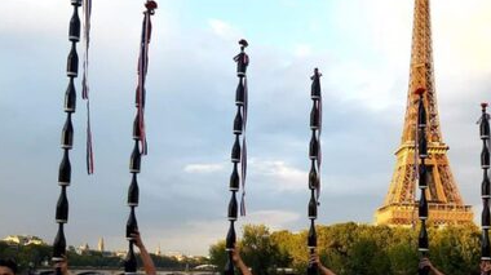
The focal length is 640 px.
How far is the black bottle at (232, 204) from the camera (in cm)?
712.5
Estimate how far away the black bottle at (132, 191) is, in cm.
645.3
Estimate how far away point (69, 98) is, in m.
6.316
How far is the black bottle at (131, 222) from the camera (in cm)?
627.3
